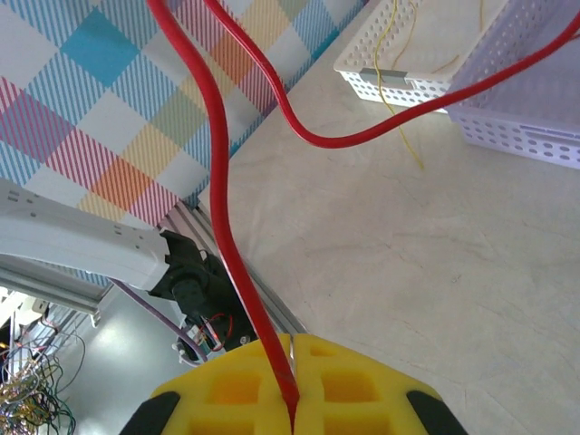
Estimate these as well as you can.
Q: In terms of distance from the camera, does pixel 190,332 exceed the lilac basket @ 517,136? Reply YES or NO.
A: YES
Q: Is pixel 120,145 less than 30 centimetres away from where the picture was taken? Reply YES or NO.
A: NO
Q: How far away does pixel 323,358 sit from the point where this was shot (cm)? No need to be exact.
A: Looks like 8 centimetres.
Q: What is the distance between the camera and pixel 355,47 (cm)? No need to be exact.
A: 57 centimetres, roughly.
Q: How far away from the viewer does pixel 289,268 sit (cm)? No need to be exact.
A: Somewhere near 52 centimetres.
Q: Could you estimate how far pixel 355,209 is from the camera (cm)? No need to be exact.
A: Its depth is about 51 centimetres.
